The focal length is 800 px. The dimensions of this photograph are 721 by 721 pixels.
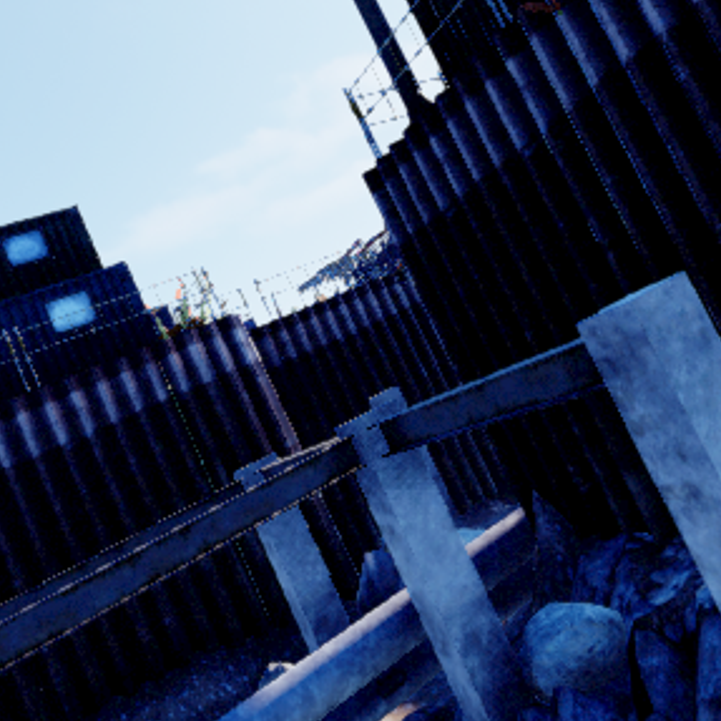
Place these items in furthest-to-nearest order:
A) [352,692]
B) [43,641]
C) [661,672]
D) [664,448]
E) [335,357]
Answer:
[335,357] → [352,692] → [43,641] → [661,672] → [664,448]

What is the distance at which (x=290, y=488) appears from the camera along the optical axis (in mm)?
9516

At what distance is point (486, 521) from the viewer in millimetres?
23577

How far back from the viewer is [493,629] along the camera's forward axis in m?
9.74

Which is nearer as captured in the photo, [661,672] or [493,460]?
[661,672]

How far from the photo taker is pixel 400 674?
1196 cm

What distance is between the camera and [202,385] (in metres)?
19.0

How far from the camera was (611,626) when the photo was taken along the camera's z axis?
331 inches

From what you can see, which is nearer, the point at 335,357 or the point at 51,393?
the point at 51,393

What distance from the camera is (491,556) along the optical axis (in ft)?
39.8

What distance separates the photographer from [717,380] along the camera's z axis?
17.0 ft

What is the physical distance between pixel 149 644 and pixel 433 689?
6438mm

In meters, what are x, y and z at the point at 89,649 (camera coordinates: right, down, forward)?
(-4.82, 5.14, 17.43)

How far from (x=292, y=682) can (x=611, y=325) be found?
7366mm

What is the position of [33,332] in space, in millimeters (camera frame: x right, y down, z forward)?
(-7342, -886, 20414)

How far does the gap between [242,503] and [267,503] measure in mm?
269

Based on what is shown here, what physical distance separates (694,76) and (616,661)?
18.9 ft

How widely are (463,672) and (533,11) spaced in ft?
23.7

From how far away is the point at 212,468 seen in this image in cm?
1879

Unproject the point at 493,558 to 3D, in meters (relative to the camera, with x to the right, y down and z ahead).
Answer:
(2.02, 2.76, 12.12)

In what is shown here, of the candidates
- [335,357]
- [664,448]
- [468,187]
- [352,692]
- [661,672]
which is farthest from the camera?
[335,357]

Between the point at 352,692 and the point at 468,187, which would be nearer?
the point at 468,187

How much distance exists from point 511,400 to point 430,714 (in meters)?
7.33
